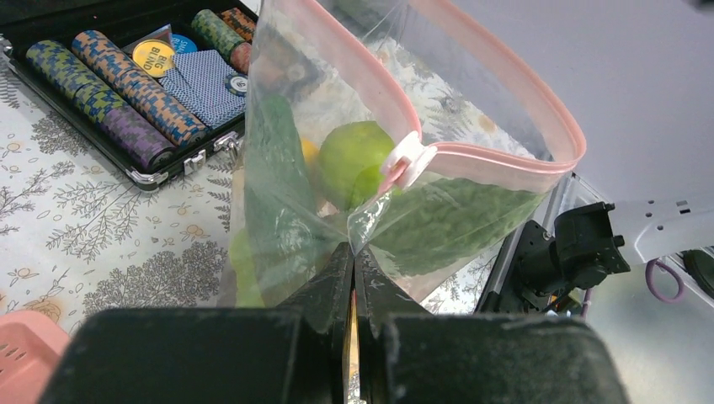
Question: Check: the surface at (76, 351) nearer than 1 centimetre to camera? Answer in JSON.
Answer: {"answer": false}

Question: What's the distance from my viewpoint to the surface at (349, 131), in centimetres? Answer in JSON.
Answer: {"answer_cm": 13.8}

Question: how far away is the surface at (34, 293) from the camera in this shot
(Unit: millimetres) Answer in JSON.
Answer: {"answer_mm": 308}

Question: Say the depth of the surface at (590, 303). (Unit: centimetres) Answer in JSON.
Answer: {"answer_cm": 56.7}

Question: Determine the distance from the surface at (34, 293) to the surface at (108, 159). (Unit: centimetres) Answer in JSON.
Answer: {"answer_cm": 14.4}

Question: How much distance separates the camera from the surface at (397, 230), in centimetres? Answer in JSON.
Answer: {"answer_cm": 13.8}

